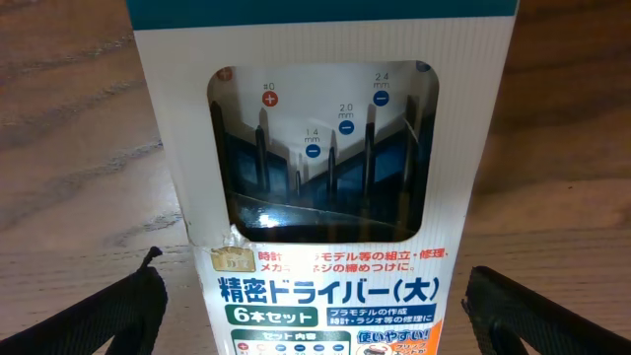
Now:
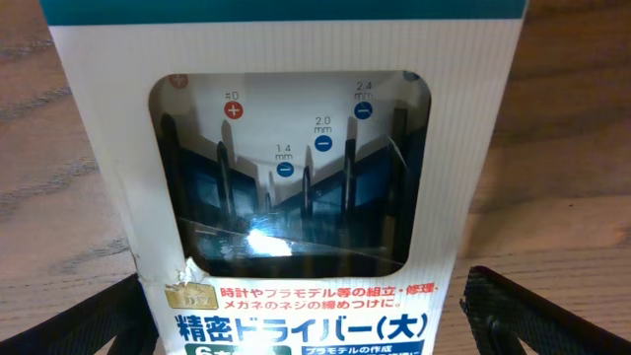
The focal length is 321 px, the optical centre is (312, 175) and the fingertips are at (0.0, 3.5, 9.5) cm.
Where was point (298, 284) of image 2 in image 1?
[325, 248]
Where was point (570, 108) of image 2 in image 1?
[566, 98]
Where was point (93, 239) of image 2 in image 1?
[142, 215]
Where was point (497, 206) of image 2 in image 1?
[501, 188]
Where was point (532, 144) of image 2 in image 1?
[533, 130]
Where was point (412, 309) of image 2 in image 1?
[425, 272]
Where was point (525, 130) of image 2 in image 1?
[525, 117]
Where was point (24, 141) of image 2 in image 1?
[90, 129]
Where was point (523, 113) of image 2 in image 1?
[523, 102]
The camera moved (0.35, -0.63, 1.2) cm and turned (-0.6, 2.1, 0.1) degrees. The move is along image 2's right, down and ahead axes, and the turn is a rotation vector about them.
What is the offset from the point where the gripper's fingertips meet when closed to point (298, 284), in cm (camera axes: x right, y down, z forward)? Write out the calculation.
In image 1: (325, 248)
Lens distortion: small
Corrected for the turn = (325, 248) rotated by (0.6, -2.1, -0.1) degrees = (313, 244)
Disparity in y = 244 - 284 = -40 px
Pixels from centre = 244 - 175 = 69 px
Depth = (focal length · move down - pixels from centre · move ahead) / disparity = (321 · (-0.63) - 69 · 1.2) / (-40) = (-202.23 - 82.8) / (-40) = -285.03 / (-40) = 7.1 cm
Right of the camera = (x - centre x) · depth / focal length = (298 - 312) · 7.1 / 321 = -0.3 cm
Down from the camera = (y - centre y) · depth / focal length = (284 - 175) · 7.1 / 321 = 2.4 cm
From the fingertips = (right, down, depth) - fingertips = (-0.3, 2.4, 7.1) - (0.0, 3.5, 9.5) = (-0.3, -1.1, -2.4) cm
Would the fingertips close on that exact spot? no
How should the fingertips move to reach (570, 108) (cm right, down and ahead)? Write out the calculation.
In image 1: (566, 98)
Lens distortion: small
Corrected for the turn = (566, 98) rotated by (0.6, -2.1, -0.1) degrees = (548, 96)
Disparity in x = 548 - 570 = -22 px
Pixels from centre = 548 - 312 = 236 px
Depth = (focal length · move right - pixels from centre · move ahead) / disparity = (321 · 0.35 - 236 · 1.2) / (-22) = (112.35 - 283.2) / (-22) = -170.85 / (-22) = 7.8 cm
Right of the camera = (x - centre x) · depth / focal length = (570 - 312) · 7.8 / 321 = 6.3 cm
Down from the camera = (y - centre y) · depth / focal length = (108 - 175) · 7.8 / 321 = -1.6 cm
From the fingertips = (right, down, depth) - fingertips = (6.3, -1.6, 7.8) - (0.0, 3.5, 9.5) = (6.3, -5.1, -1.7) cm
Would the fingertips close on that exact spot? no
